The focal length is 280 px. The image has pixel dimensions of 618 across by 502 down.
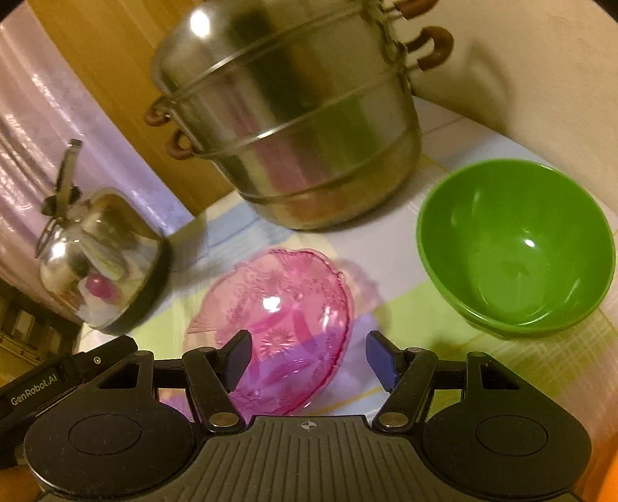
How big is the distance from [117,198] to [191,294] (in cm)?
20.1

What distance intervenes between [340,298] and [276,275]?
9.2cm

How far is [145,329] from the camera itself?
0.40 m

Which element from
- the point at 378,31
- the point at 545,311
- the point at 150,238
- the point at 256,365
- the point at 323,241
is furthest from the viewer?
the point at 150,238

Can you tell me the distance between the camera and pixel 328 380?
0.20m

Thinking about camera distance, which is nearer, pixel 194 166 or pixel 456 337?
pixel 456 337

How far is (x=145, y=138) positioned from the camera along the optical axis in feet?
1.33

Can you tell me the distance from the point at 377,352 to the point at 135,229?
0.43 m

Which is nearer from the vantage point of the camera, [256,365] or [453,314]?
[453,314]

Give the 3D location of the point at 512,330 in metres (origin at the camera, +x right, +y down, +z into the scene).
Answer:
(0.114, 0.035, 0.126)

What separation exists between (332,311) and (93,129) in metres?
1.43

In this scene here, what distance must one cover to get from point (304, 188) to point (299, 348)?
15.6 cm

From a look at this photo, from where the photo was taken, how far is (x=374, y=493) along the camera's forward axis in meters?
0.04

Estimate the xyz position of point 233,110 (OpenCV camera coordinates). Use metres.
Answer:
(-0.063, -0.137, 0.222)

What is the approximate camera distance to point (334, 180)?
0.27 meters

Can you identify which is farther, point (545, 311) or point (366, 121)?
point (366, 121)

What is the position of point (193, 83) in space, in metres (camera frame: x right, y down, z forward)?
(-0.099, -0.162, 0.205)

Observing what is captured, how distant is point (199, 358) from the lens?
88 millimetres

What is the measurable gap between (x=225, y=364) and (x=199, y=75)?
0.24m

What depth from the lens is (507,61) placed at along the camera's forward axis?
21.3cm

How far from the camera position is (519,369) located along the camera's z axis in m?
0.16

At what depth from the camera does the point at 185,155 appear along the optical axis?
34.5 cm

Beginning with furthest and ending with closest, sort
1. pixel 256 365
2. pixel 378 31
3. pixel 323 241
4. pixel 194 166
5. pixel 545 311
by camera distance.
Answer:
pixel 194 166 > pixel 323 241 > pixel 256 365 > pixel 378 31 > pixel 545 311
